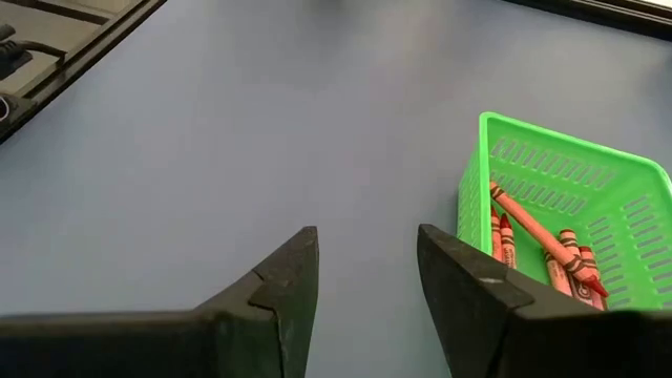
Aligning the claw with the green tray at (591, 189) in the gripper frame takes 6 in to the right and 1 in down.
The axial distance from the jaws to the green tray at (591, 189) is 4 in.
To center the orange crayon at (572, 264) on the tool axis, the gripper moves 5 in to the right and 2 in down.
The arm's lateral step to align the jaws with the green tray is 6 in to the right.
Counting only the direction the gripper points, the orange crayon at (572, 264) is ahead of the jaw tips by 3 in.
